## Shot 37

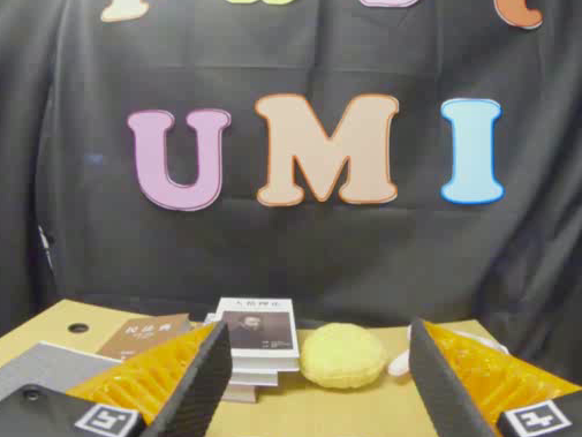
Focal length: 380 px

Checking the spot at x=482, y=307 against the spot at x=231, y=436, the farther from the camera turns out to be the spot at x=482, y=307.
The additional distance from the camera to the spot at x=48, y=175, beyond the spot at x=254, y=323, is twenty-eight centimetres.
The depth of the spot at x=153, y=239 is one hundred centimetres.
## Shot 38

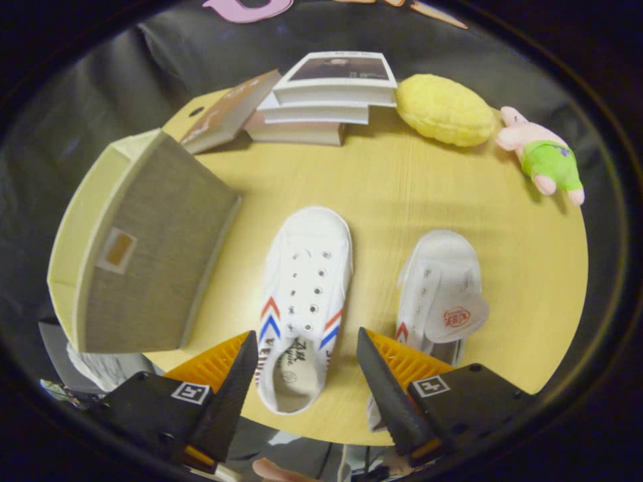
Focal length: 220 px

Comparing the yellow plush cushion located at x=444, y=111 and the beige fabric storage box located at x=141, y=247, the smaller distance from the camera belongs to the beige fabric storage box.
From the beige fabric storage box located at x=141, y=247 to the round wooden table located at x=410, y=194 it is thirty centimetres.
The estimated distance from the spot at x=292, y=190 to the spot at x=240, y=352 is twenty-three centimetres.
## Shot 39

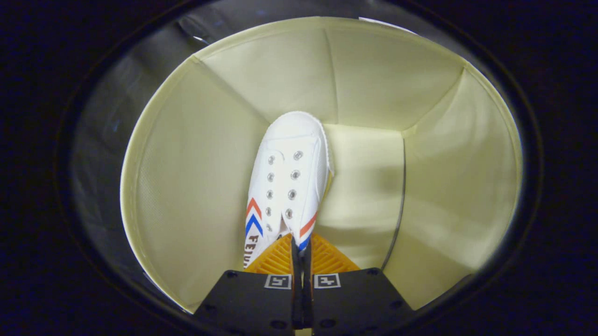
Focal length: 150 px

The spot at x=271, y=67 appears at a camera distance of ten centimetres.
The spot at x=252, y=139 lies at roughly eighteen centimetres from the camera.
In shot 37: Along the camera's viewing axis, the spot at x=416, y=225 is ninety-three centimetres out.
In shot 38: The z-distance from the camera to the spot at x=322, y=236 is nineteen centimetres.
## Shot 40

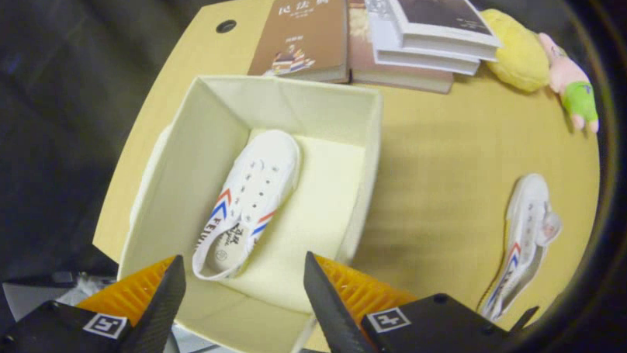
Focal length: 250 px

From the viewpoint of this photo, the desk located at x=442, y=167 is thirty-two centimetres away.
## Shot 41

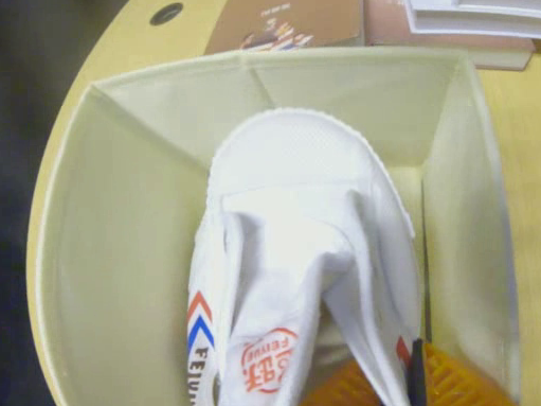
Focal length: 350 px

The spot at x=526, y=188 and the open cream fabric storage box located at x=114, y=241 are thirty centimetres apart.
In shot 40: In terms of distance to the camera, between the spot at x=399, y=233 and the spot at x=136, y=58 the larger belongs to the spot at x=136, y=58.
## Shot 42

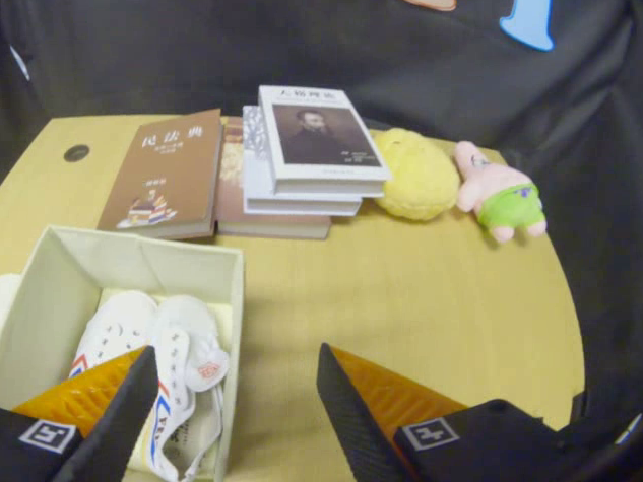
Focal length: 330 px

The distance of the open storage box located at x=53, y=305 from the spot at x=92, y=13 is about seventy-two centimetres.
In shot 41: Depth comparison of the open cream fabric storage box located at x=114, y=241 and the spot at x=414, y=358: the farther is the open cream fabric storage box located at x=114, y=241.
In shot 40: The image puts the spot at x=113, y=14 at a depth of forty-one centimetres.
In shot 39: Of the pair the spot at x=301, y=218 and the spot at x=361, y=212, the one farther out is the spot at x=361, y=212.
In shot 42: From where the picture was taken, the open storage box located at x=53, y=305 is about twenty-four centimetres away.
